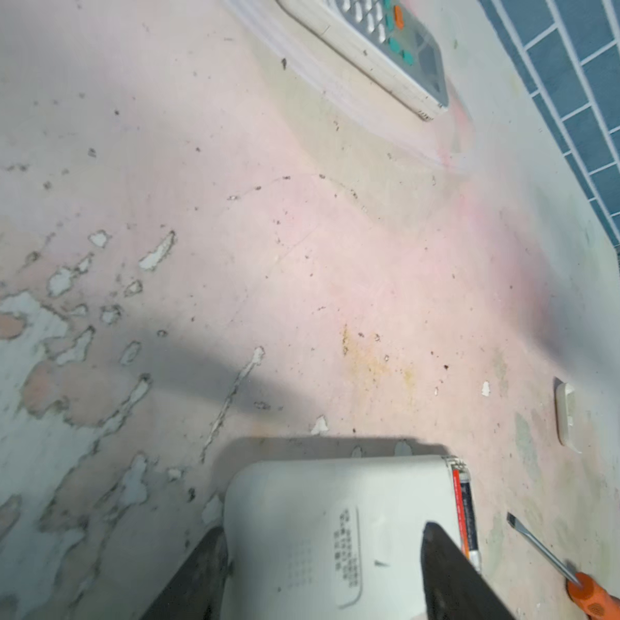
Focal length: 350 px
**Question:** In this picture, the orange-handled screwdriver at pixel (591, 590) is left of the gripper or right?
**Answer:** The answer is right.

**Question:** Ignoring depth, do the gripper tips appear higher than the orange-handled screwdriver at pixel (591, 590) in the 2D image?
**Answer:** Yes.

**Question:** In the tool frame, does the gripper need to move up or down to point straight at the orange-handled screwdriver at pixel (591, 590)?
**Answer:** Move down.

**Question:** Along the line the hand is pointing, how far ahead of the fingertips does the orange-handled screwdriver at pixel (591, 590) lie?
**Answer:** Close to 3.3 inches.

